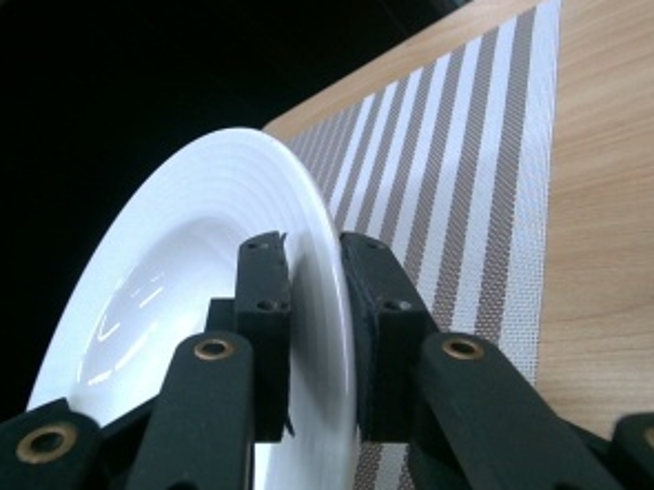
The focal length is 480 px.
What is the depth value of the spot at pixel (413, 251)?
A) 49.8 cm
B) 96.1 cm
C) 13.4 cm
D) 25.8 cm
D
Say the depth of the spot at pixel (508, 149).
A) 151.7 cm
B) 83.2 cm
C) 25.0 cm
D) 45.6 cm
C
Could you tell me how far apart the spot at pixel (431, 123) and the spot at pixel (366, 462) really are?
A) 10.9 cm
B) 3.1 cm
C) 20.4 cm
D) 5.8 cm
C
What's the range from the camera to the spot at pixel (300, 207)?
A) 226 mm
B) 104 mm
B
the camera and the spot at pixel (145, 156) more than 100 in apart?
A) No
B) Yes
A
